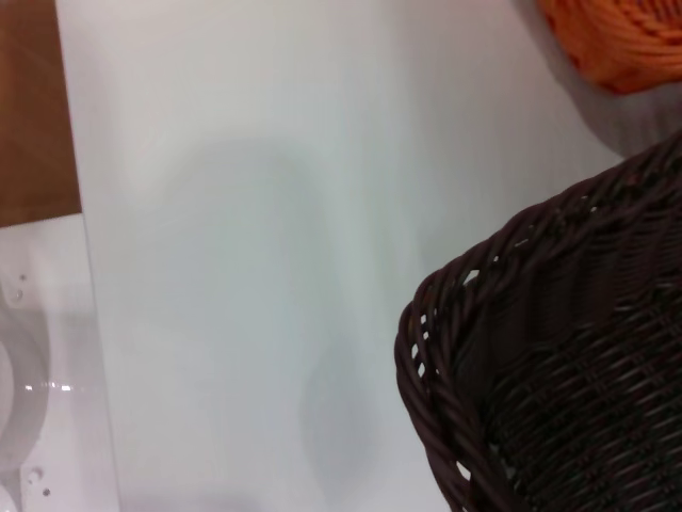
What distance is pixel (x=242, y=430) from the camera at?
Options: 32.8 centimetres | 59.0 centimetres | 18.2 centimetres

32.8 centimetres

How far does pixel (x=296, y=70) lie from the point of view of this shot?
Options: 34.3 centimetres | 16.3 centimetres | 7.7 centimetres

34.3 centimetres

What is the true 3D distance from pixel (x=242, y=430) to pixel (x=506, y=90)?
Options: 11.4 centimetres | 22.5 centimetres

22.5 centimetres

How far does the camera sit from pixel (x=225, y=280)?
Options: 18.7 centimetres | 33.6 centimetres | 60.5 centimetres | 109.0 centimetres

33.6 centimetres

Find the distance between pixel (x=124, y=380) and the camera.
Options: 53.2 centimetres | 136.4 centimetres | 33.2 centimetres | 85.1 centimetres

33.2 centimetres

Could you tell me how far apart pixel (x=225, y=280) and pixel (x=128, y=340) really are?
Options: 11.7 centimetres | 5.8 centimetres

5.8 centimetres

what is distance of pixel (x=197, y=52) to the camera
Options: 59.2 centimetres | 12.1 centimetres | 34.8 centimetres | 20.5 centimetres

34.8 centimetres

